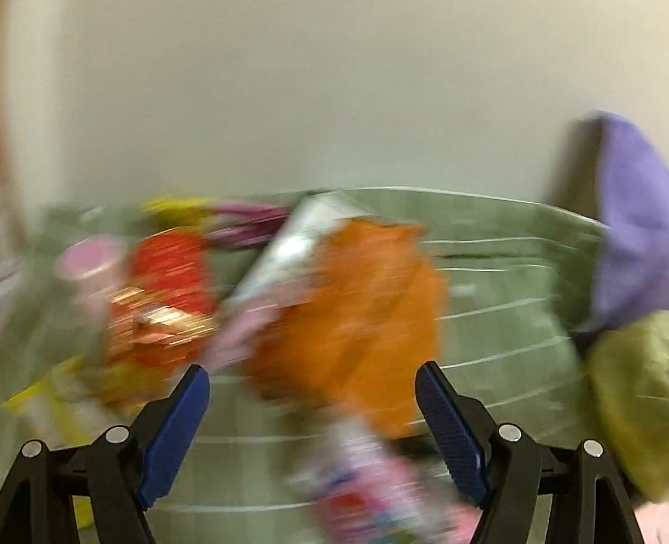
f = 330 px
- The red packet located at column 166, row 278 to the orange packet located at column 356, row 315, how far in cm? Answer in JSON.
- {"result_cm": 14.1}
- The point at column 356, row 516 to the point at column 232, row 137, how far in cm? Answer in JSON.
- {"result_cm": 29.5}
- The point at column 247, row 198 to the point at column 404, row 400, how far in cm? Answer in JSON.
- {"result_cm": 22.2}
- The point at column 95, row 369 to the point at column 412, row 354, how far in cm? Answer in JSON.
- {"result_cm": 23.9}
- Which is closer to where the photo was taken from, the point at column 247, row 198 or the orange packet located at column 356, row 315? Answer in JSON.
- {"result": "orange packet located at column 356, row 315"}
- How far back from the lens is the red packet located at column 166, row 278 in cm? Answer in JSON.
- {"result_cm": 21.8}
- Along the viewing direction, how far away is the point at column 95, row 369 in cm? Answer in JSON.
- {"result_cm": 18.6}
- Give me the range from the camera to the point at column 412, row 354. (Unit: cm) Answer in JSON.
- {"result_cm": 22.6}
